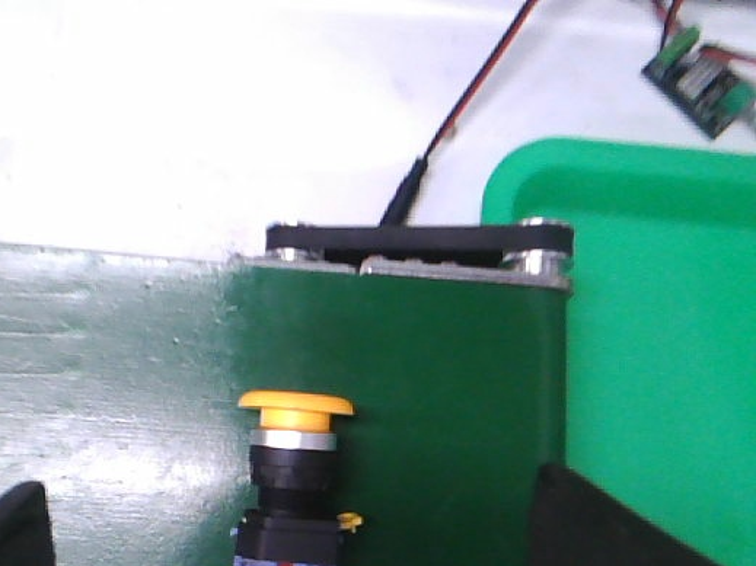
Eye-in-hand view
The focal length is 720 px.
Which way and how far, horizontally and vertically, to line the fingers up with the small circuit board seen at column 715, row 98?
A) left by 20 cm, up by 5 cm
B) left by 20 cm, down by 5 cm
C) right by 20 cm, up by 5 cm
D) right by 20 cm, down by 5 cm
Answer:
C
